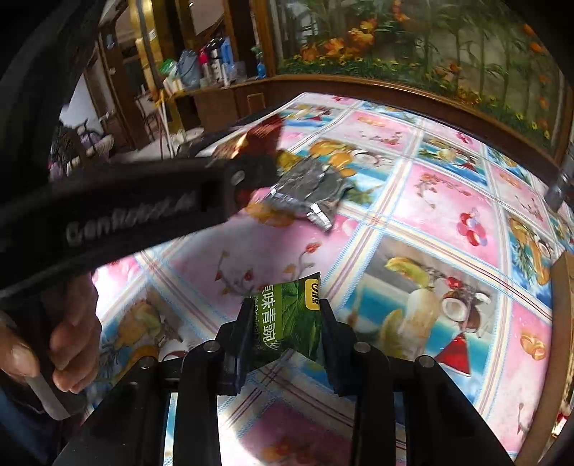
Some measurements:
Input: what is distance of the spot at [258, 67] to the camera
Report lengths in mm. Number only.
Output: 1048
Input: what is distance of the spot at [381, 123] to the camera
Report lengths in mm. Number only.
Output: 334
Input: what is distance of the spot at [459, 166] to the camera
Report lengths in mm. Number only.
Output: 238
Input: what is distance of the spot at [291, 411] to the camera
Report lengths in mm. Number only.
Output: 101
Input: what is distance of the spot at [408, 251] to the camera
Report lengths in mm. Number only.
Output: 160
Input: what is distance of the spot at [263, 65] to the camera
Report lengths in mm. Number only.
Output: 1020
